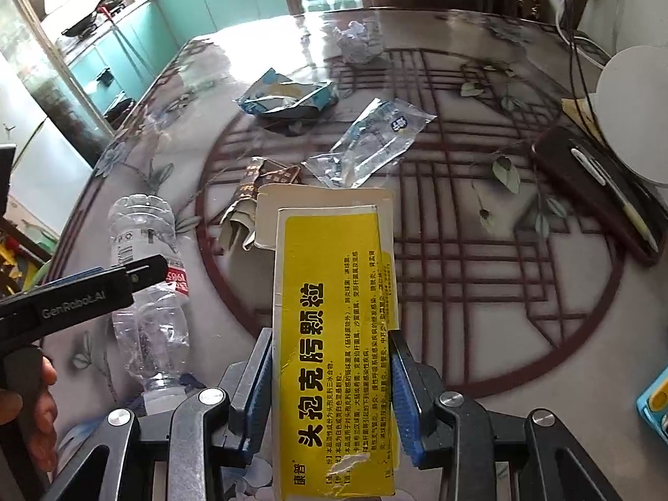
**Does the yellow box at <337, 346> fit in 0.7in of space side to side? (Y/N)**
N.

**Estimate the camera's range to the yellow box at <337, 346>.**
10.2cm.

